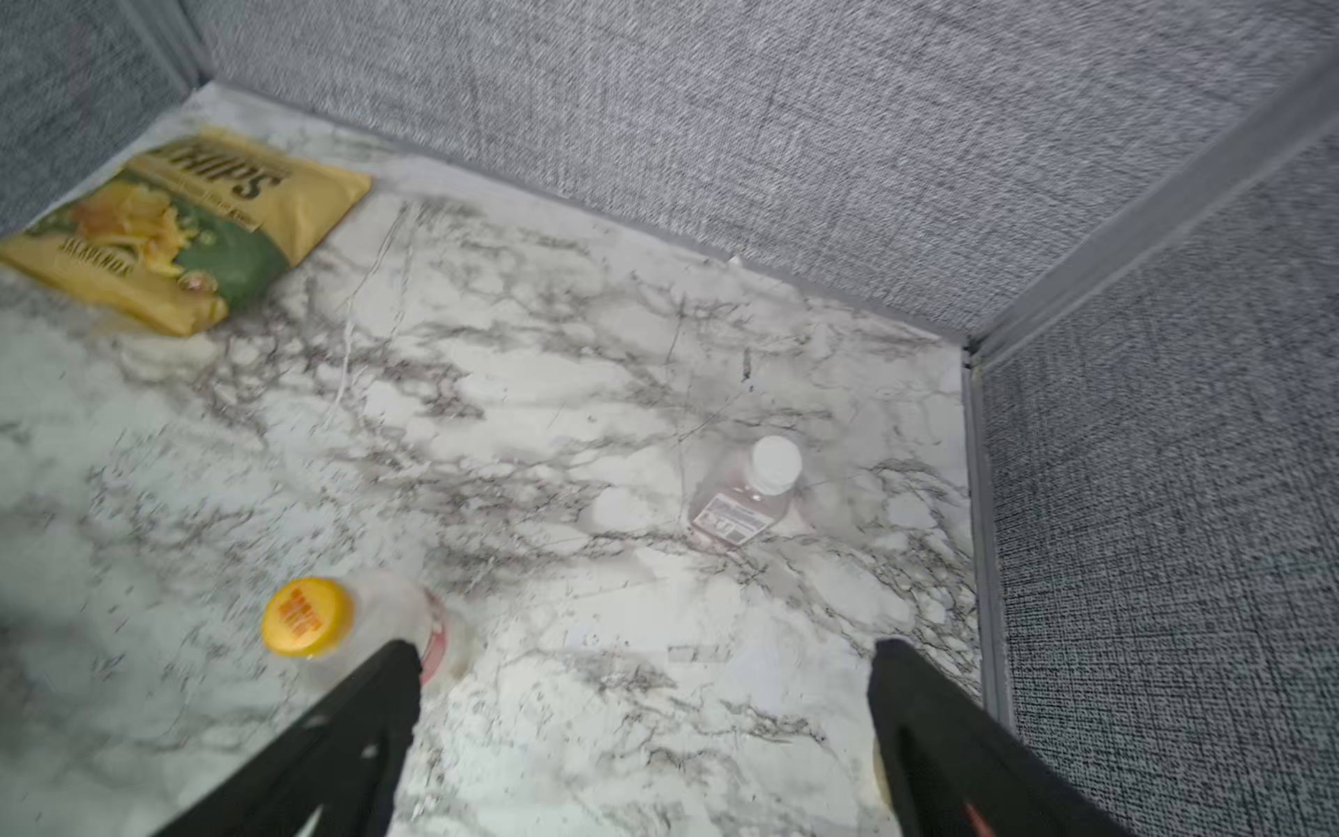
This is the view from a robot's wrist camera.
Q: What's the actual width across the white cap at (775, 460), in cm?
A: 3.9 centimeters
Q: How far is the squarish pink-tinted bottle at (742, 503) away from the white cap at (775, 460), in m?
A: 0.048 meters
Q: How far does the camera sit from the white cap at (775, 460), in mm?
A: 359 millimeters
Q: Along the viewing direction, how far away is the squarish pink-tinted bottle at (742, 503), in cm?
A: 38.3 centimeters
